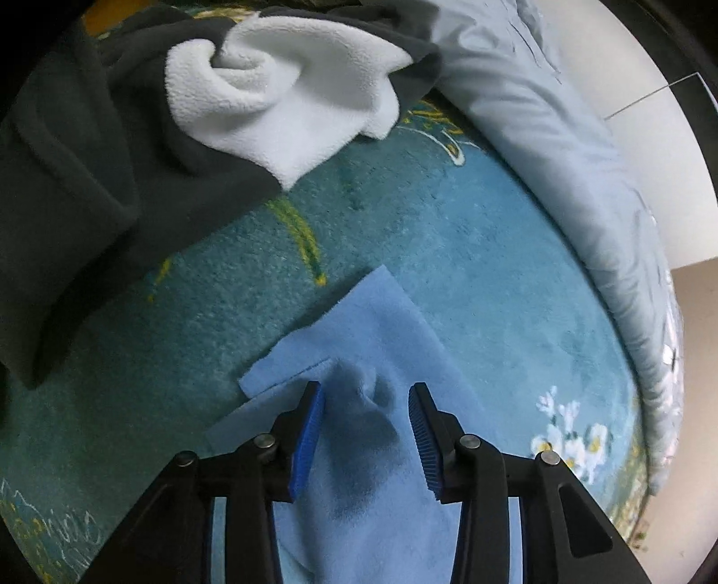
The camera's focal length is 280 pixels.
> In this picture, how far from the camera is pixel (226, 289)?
10.9 centimeters from the camera.
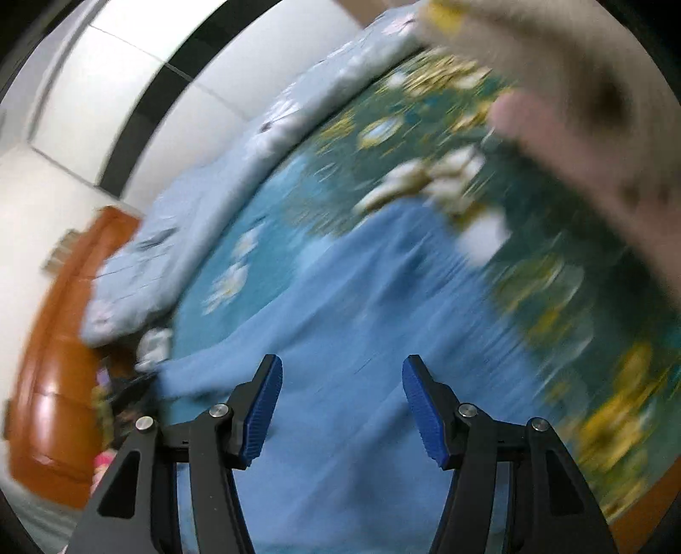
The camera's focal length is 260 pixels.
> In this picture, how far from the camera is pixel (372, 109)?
31.1 centimeters from the camera.
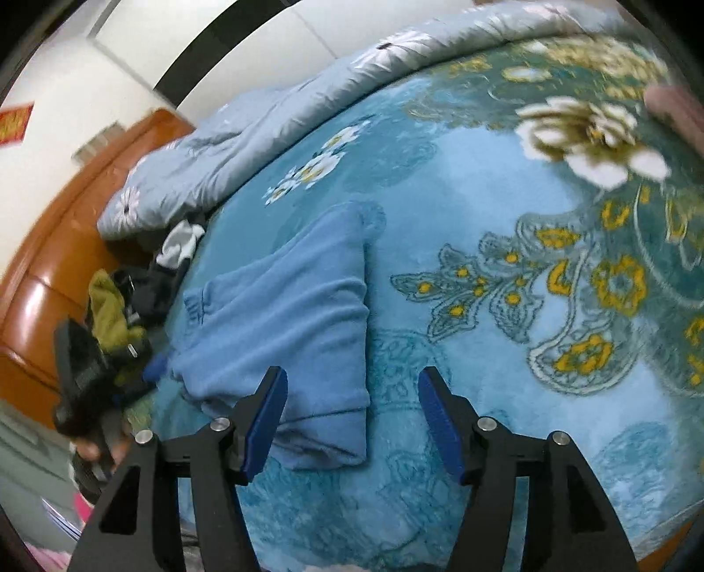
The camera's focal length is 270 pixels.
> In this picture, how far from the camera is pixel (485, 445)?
6.6 centimeters from the camera.
